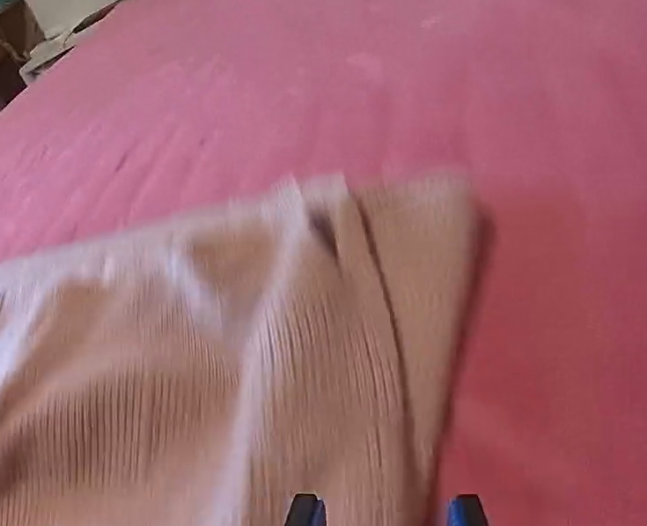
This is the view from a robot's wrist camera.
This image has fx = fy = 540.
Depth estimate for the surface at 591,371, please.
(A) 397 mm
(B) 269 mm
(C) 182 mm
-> (C)
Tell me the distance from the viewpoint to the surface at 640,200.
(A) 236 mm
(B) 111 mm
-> (A)
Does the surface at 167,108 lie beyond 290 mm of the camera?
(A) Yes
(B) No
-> (A)
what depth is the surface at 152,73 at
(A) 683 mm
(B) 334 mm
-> (A)
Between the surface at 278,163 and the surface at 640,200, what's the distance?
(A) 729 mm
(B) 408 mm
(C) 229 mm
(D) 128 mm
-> (C)
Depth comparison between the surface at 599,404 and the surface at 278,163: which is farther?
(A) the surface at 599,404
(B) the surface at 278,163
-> (B)
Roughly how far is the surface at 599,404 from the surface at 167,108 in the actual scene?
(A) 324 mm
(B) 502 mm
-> (B)
